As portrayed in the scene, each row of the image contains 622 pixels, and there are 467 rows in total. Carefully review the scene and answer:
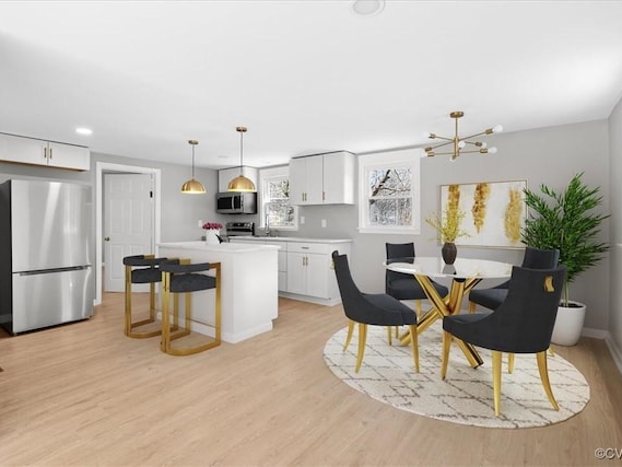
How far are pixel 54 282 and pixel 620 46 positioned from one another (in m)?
5.44

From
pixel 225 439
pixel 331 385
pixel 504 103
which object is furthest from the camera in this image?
pixel 504 103

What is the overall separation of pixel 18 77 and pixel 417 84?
2972mm

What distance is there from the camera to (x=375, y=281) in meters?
5.17

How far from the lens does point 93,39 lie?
2.12 m

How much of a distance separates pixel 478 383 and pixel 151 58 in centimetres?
322

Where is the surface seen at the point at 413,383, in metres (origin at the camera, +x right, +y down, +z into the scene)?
(0.76, 1.11, 2.63)

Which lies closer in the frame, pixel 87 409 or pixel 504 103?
pixel 87 409

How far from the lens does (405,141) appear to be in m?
4.55

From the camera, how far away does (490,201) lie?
418 centimetres

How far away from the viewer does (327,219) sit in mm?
5709

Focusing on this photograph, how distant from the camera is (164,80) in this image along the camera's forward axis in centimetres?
271

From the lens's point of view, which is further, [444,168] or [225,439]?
[444,168]

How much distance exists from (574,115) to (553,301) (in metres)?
2.33

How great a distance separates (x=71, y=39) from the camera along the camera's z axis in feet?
6.94

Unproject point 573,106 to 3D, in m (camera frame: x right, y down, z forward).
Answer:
(2.37, -1.15, 3.21)

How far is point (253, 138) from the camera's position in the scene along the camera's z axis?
14.6 ft

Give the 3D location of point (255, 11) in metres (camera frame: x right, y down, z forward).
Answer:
(-0.28, -1.14, 1.83)

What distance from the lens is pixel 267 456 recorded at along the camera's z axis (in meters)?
1.83

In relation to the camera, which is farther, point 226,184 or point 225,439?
point 226,184

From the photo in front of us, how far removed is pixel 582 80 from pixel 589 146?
50.3 inches

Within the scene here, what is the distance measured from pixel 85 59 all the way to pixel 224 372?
243 cm

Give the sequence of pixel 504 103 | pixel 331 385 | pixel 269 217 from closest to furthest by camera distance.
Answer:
pixel 331 385
pixel 504 103
pixel 269 217
